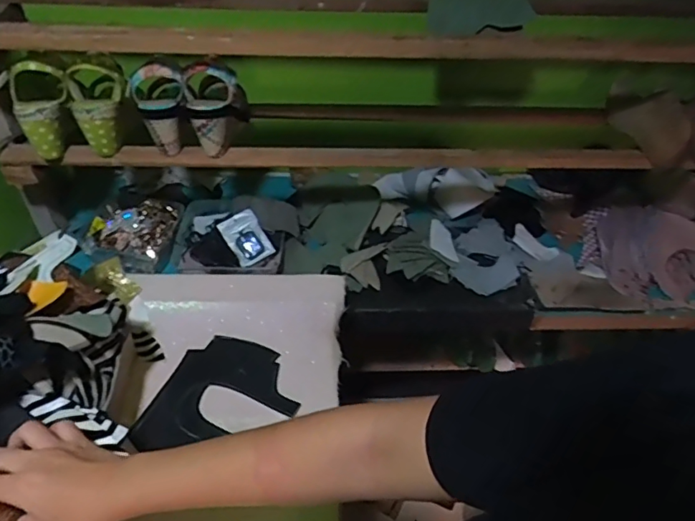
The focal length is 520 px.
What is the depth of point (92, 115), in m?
0.781
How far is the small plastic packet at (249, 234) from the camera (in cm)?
97.8
